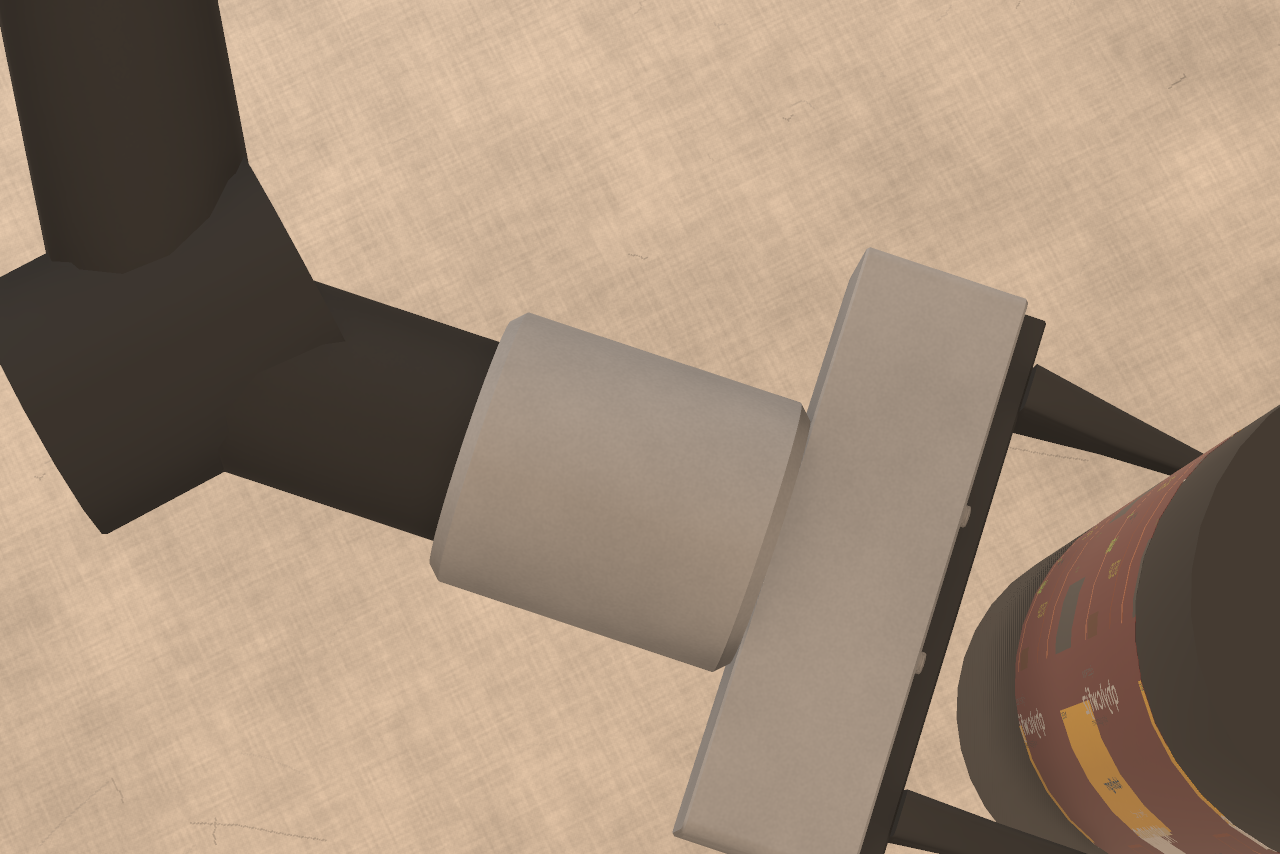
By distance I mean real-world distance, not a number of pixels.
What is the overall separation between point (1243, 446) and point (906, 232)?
0.480 metres

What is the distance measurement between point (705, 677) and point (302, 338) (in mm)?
344

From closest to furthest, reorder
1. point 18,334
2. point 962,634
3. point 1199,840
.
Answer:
point 1199,840 → point 18,334 → point 962,634

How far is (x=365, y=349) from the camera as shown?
23.55 inches

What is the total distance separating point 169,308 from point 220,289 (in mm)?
12

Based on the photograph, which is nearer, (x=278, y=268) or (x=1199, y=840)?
(x=1199, y=840)

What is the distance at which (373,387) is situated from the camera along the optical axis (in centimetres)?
59.5

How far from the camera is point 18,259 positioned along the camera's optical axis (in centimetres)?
94.2

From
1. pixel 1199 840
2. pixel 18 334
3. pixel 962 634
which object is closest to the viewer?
pixel 1199 840

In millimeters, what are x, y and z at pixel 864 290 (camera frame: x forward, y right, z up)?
(612, 50, 30)

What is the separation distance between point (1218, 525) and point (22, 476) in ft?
1.809

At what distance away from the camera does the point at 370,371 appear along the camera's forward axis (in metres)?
0.596

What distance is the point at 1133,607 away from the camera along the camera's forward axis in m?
0.504

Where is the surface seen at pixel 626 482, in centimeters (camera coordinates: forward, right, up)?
(58.6, -0.3, -1.2)

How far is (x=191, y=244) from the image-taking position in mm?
592

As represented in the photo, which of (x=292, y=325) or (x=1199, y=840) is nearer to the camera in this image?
(x=1199, y=840)

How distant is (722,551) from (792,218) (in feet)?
1.221

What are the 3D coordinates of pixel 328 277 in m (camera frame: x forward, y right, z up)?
(0.940, -0.106, 0.051)

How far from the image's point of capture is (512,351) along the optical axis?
59.5 centimetres

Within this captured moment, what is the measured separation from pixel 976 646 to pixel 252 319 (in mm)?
203

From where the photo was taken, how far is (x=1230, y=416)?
0.928m

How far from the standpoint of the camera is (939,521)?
1.981ft

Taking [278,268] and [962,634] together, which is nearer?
[278,268]
